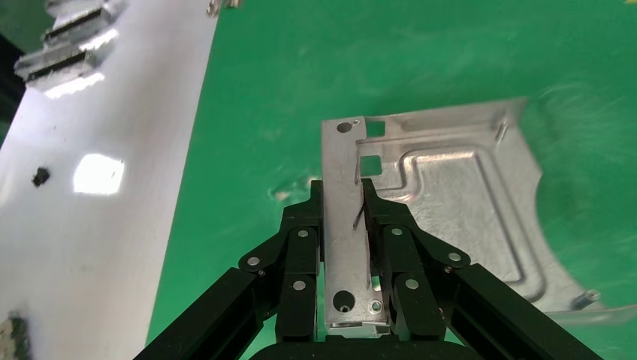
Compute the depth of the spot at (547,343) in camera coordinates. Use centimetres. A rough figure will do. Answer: The camera is 7 centimetres from the spot at (547,343).
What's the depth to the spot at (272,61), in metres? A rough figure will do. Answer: It's roughly 0.26 metres from the lens.
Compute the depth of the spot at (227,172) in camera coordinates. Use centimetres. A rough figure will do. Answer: That's 24 centimetres.
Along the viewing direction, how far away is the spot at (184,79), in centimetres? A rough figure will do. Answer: The depth is 47 centimetres.
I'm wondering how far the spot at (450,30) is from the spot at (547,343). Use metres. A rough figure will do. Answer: My estimate is 0.21 metres.
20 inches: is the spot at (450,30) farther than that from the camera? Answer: no
